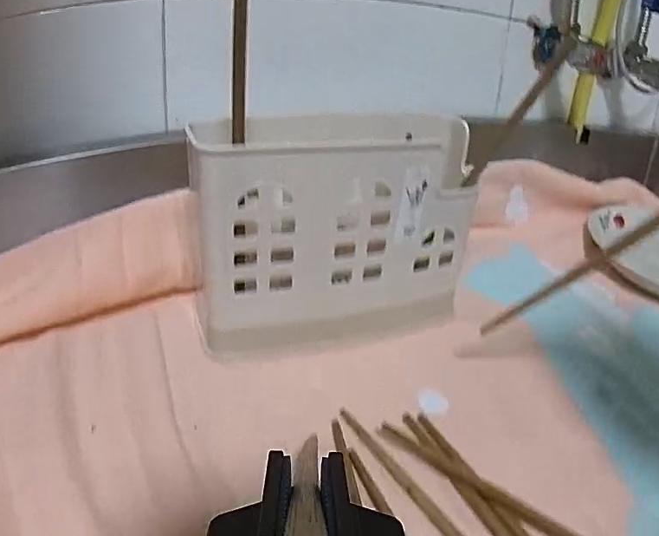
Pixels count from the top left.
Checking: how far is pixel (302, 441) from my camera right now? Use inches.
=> 11.2in
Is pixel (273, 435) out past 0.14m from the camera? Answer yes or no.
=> Yes
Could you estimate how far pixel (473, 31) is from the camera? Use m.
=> 0.466m
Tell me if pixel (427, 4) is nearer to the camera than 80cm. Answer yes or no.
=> Yes
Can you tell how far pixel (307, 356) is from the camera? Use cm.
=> 35.0cm
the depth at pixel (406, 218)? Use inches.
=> 13.2in
